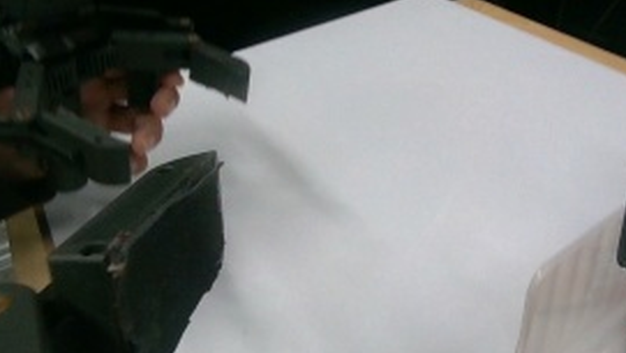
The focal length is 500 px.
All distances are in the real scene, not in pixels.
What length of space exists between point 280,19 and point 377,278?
110.8 cm

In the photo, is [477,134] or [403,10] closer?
[477,134]

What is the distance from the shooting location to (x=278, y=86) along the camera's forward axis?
1.658 feet

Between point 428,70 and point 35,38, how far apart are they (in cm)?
35.1

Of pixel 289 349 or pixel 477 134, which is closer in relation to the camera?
pixel 289 349

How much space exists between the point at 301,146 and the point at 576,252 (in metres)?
0.264

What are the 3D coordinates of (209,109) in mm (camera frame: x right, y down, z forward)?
(-96, -64, 487)

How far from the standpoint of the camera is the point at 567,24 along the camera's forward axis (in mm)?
1521

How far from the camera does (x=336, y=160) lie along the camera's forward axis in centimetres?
40.6

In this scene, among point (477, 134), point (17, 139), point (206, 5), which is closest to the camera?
point (17, 139)

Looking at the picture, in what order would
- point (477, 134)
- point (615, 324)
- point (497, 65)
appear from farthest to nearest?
1. point (497, 65)
2. point (477, 134)
3. point (615, 324)

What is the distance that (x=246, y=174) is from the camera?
0.408m

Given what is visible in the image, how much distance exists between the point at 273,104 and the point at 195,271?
40.4 cm

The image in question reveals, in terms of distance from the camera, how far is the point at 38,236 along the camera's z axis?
0.406 metres

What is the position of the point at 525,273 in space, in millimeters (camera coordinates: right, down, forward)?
(132, 60, 300)

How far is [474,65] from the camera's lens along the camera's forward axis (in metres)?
0.498

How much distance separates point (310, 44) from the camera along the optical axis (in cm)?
57.0

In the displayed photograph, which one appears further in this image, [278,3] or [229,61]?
[278,3]

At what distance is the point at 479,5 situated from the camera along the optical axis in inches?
25.69

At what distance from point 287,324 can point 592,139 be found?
284mm

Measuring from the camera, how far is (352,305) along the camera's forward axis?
30.1 cm

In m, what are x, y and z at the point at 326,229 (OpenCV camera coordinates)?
(0.011, 0.037, 0.350)

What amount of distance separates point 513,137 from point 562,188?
0.068 m
